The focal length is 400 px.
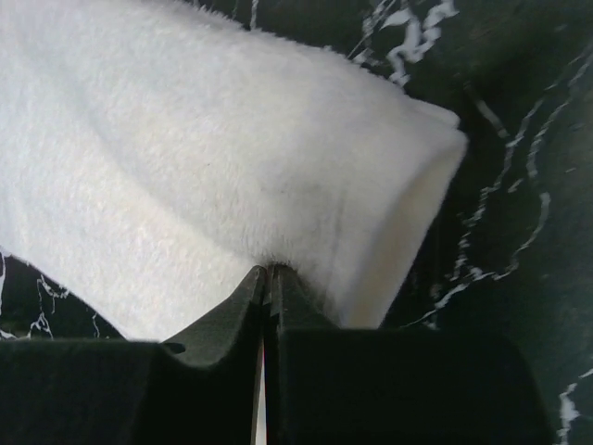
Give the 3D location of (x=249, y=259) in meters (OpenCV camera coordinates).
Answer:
(-0.017, 0.013, 0.145)

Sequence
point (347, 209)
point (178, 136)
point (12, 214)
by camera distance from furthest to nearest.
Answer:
point (12, 214)
point (178, 136)
point (347, 209)

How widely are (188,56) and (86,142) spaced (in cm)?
6.9

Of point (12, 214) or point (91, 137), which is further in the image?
point (12, 214)

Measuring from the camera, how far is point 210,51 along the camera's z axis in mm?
133

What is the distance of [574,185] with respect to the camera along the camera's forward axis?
0.11 metres

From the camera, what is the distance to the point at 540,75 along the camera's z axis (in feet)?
0.34

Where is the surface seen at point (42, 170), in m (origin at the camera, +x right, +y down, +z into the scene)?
(-0.122, -0.025, 0.189)

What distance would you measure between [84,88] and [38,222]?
0.253 ft

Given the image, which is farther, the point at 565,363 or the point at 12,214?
the point at 12,214

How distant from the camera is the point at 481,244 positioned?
0.397 ft

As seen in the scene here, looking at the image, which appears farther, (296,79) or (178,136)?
(178,136)

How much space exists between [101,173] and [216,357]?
13.9cm

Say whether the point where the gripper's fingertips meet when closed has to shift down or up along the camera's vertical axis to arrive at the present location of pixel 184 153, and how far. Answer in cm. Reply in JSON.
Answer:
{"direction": "up", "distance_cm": 4.4}

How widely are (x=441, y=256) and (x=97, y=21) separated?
0.15m

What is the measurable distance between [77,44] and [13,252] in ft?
0.40

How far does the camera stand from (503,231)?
0.384 ft

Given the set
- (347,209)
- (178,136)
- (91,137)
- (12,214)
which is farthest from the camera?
(12,214)

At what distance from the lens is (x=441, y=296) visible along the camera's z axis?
131 mm

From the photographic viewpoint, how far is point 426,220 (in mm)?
125

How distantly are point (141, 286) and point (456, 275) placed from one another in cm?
13.2

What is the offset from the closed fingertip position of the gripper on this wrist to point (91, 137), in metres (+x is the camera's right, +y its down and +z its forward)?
(-0.078, -0.055, 0.022)

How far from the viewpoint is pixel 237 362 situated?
3.20 inches

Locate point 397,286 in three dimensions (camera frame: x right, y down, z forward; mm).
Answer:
(34, 21, 136)

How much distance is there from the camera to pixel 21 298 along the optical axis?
26.0cm

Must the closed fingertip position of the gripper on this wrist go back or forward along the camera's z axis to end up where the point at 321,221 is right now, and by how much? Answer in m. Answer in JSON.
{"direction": "back", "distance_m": 0.022}

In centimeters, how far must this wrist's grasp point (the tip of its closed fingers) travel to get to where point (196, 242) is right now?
3.1
